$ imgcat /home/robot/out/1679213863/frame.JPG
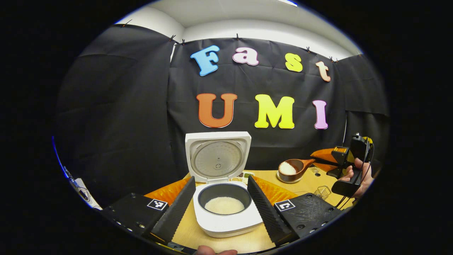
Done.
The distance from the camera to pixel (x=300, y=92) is 72.5 cm.
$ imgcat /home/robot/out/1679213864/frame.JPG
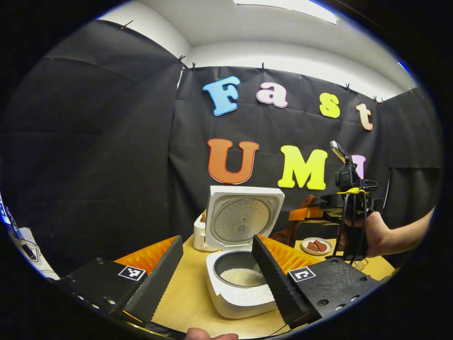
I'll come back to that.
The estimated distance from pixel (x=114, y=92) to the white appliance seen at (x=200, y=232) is 82.4 cm.
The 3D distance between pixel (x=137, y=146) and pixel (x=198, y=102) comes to 51.5 cm.
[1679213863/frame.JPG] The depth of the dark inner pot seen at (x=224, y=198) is 41.8 cm.
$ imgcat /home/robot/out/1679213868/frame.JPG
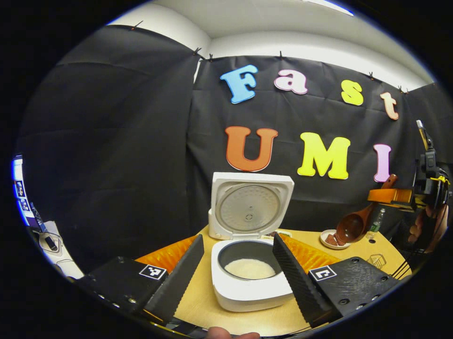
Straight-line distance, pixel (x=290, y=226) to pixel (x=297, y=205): 15.5 cm.
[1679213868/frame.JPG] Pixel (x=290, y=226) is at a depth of 78.5 cm.
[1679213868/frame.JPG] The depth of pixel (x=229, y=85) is 84.5 cm.
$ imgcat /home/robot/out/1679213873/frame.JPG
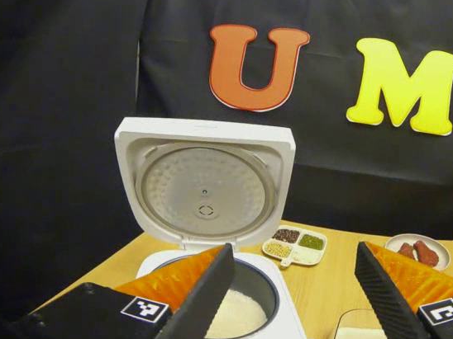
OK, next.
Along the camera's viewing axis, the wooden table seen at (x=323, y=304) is 43.6 cm out.
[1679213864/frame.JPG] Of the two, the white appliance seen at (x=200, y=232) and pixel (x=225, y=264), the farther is the white appliance seen at (x=200, y=232).
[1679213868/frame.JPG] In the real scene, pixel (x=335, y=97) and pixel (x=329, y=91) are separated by 6.0 cm, point to point.
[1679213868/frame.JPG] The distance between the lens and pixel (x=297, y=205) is 77.7 cm.
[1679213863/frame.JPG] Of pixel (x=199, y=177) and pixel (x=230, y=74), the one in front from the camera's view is pixel (x=199, y=177).
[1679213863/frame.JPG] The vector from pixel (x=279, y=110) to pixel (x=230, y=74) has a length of 50.1 cm.
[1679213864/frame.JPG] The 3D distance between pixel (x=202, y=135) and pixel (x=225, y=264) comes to 78.0 cm.
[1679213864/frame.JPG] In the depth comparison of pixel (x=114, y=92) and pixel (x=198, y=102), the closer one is pixel (x=114, y=92).
